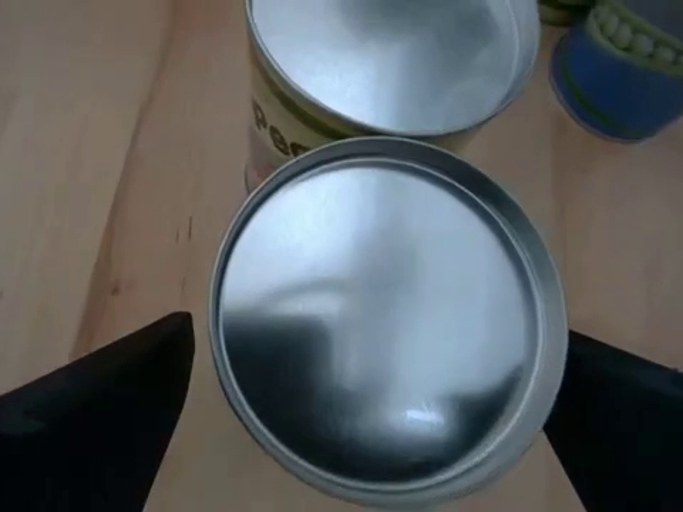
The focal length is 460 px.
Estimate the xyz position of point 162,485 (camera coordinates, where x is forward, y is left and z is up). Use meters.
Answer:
(0.154, 0.062, -0.079)

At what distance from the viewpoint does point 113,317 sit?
165 millimetres

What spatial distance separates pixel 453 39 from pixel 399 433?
0.281 ft

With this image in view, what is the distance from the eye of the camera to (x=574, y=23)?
239 mm

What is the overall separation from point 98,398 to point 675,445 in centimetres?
8.4

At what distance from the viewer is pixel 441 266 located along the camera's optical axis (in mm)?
87

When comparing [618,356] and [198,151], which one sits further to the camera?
[198,151]

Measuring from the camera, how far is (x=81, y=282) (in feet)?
0.543

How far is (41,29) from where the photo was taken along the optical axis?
0.188 meters

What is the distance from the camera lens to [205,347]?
170 mm

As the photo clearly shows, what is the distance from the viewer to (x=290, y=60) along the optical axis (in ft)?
0.321

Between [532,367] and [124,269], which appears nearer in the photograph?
[532,367]

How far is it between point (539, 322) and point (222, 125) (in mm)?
153

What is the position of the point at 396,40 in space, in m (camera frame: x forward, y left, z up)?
(0.103, -0.012, 0.048)

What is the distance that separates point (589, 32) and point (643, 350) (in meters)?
0.142

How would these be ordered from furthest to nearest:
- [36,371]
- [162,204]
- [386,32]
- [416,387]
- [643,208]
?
[643,208] → [162,204] → [36,371] → [386,32] → [416,387]

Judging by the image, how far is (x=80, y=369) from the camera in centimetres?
7.3

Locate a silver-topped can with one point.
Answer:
(390, 313)
